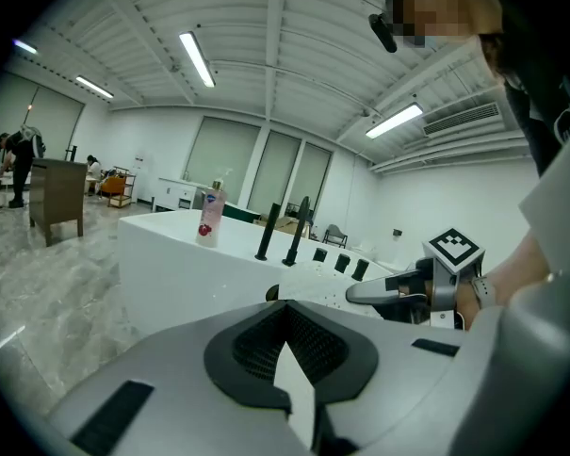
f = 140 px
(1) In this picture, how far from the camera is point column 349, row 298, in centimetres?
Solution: 17.7 cm
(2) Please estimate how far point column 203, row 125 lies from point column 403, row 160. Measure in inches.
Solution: 189.2 in
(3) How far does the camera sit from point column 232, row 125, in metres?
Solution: 2.985 m
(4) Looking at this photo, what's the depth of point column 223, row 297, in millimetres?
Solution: 458 mm
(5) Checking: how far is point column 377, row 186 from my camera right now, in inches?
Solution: 141.0 in
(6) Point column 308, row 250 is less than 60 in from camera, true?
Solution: yes
